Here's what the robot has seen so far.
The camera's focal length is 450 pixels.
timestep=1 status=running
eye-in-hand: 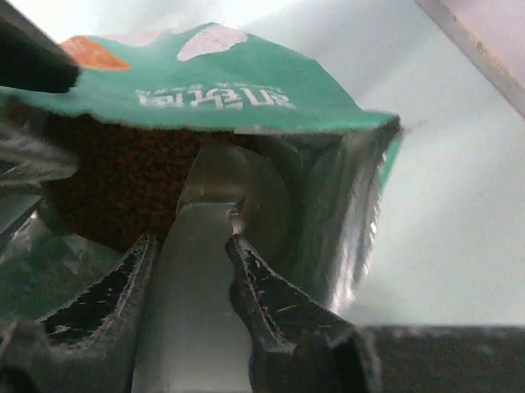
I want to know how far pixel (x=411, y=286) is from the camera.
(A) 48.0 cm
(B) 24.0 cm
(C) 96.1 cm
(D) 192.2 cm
A
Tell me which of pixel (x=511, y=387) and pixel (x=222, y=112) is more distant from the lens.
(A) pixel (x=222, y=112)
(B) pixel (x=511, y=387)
A
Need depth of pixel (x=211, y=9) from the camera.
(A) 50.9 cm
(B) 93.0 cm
A
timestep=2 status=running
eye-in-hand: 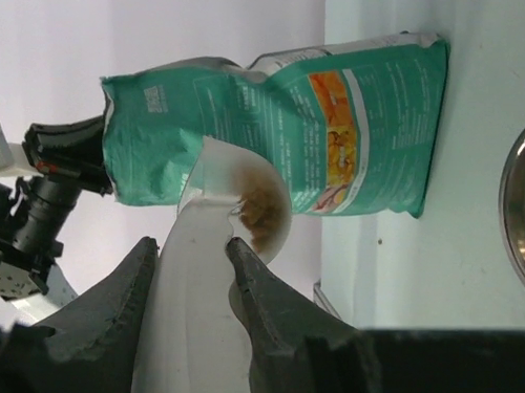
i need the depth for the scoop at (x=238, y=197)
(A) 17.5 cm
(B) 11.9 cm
A
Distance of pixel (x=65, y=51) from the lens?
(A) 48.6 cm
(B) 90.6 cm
B
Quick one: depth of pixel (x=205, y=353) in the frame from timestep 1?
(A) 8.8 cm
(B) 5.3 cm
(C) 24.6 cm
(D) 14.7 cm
A
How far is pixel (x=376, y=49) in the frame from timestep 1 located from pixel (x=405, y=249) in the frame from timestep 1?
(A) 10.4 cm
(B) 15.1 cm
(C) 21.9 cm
C
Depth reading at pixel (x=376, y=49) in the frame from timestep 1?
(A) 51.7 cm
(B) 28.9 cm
A
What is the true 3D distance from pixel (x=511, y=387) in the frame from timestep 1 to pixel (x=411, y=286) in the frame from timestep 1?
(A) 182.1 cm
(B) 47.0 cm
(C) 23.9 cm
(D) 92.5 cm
B
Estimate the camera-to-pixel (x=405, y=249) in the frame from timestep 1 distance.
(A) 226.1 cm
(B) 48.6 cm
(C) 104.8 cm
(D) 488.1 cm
B
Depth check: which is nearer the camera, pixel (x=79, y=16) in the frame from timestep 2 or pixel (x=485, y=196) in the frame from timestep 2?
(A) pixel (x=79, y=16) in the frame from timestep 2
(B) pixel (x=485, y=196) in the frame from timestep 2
B
